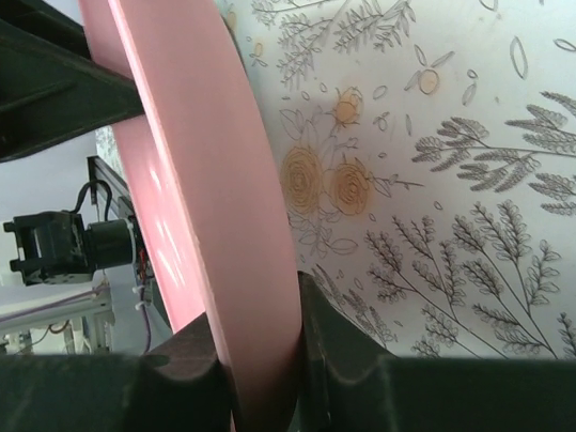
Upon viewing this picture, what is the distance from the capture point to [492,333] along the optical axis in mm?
156

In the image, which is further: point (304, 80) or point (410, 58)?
point (304, 80)

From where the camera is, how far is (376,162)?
194 millimetres

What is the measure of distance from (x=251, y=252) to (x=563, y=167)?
0.11 metres

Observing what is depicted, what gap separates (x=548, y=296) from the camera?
138mm

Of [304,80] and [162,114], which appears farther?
[304,80]

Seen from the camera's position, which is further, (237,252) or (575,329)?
(575,329)

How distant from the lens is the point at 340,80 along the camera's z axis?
20.6cm

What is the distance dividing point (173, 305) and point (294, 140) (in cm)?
11.4

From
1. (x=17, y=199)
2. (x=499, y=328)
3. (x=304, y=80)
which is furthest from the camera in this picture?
(x=17, y=199)

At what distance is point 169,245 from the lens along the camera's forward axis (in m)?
0.22

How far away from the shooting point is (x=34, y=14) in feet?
0.65

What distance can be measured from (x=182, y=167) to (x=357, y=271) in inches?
6.27

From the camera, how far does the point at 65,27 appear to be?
8.01 inches

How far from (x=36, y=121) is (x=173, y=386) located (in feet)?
0.67

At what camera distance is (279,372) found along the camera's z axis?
0.274 ft

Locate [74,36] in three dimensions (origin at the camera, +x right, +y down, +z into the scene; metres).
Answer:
(-0.105, -0.088, 0.205)

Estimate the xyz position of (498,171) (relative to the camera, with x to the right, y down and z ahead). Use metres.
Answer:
(0.073, -0.015, 0.147)

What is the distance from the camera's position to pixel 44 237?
473 mm

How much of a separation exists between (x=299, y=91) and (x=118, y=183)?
48.1 cm

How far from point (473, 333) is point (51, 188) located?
0.80 metres

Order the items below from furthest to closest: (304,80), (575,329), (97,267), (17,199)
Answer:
(17,199), (97,267), (304,80), (575,329)

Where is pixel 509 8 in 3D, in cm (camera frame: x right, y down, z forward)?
(7.1, -6.7, 13.7)
